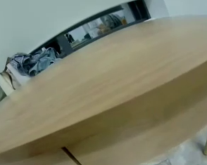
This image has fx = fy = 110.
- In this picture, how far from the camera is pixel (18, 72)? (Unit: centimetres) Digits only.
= 58.7
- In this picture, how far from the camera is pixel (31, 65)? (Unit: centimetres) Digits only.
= 69.7
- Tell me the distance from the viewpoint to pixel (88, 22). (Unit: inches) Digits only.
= 37.2
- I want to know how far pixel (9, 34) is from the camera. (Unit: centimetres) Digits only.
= 72.1
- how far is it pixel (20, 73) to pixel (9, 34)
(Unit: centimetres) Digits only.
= 48.4
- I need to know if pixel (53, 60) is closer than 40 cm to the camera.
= no
